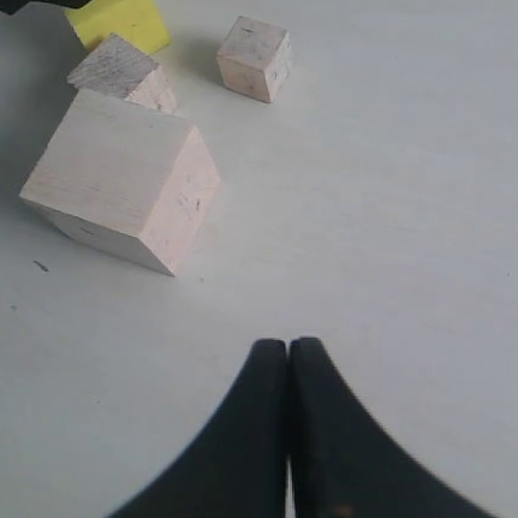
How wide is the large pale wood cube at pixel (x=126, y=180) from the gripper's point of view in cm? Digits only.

10.8

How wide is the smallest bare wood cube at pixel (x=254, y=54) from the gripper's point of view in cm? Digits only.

5.4

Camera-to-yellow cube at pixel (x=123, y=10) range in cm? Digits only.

43.0

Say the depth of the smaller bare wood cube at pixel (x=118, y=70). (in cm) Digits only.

40.3

